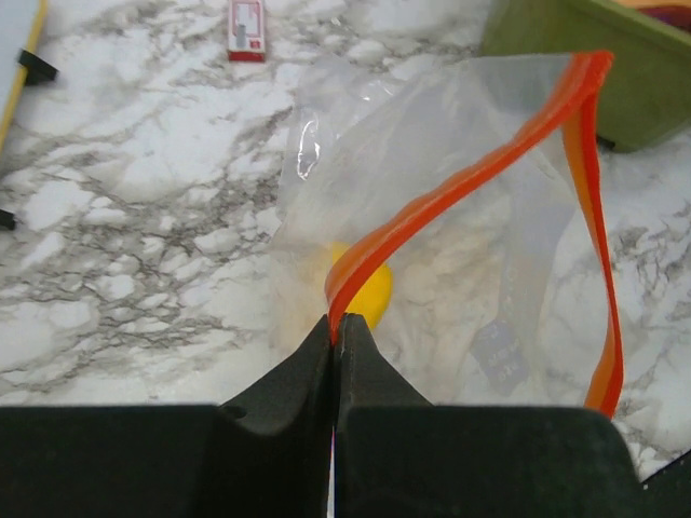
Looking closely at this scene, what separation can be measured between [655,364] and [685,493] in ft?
0.394

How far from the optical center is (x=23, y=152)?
43.4 cm

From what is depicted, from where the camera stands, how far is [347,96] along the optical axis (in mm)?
494

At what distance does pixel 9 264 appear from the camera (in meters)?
0.405

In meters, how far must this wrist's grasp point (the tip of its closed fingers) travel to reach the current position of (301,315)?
0.278

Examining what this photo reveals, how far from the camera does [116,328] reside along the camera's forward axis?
0.401 meters

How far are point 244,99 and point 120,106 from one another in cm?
11.8

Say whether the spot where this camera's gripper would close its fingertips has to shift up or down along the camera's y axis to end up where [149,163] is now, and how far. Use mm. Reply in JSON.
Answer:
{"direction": "up", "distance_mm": 110}

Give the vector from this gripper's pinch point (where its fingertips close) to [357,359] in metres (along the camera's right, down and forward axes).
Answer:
(0.004, 0.002, -0.047)

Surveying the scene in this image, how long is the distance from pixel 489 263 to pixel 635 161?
0.748 ft

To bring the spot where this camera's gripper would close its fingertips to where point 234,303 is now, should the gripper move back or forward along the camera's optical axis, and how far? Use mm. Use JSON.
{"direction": "forward", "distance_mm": 271}

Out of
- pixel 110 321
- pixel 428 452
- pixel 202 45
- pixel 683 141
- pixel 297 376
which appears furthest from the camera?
pixel 683 141

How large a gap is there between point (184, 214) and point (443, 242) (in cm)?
24.8

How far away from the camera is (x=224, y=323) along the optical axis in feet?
1.357

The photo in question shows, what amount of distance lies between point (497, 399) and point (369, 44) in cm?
39.4

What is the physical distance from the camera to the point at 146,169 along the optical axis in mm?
444

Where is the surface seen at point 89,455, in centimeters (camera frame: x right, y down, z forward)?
(-1.7, 1.3, 3.2)

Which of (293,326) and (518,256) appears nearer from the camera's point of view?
(293,326)

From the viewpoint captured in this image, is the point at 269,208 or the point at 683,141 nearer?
the point at 269,208

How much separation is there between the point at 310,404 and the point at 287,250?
0.362 m

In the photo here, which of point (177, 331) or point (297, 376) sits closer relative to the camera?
point (297, 376)

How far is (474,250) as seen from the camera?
463mm

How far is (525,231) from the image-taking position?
1.557 ft

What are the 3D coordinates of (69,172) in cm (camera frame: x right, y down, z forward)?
(-25.1, -7.9, 43.4)

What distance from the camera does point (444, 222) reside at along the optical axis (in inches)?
18.41

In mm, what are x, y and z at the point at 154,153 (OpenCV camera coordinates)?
(-180, -99, 449)

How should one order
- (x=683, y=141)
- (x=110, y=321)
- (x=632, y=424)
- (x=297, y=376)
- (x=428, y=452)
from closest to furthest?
(x=428, y=452) → (x=297, y=376) → (x=110, y=321) → (x=632, y=424) → (x=683, y=141)
